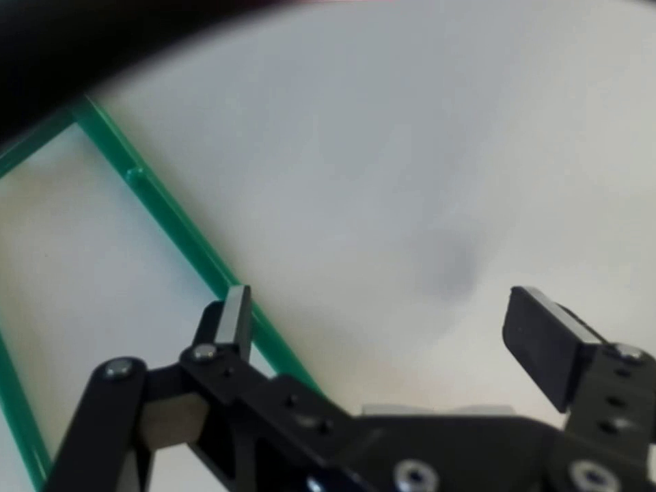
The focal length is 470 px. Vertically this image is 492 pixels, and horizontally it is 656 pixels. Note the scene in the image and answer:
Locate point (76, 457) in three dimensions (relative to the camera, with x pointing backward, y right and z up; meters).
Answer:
(-0.077, -0.043, -0.036)

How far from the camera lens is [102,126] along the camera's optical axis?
142mm

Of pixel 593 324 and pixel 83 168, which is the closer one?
pixel 83 168

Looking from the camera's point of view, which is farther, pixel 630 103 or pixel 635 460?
pixel 630 103

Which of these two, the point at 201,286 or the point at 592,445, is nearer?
the point at 592,445

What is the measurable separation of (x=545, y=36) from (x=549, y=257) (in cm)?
7.4

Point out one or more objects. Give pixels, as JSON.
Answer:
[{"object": "hanger", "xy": [175, 221]}]

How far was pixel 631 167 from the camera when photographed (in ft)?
0.564

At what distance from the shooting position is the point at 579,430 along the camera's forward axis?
8.6 cm

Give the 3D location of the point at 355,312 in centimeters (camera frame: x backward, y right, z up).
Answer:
(-16.8, 1.0, -2.4)

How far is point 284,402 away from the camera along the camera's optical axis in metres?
0.090

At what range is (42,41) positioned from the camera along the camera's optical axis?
0.135 meters

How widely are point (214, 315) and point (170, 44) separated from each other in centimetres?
8.4

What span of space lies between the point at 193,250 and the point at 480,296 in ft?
0.337

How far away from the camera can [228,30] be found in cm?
14.1

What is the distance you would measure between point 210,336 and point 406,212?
79 millimetres

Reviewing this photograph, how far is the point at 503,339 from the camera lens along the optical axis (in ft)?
0.552

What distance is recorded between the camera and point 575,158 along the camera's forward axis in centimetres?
16.8
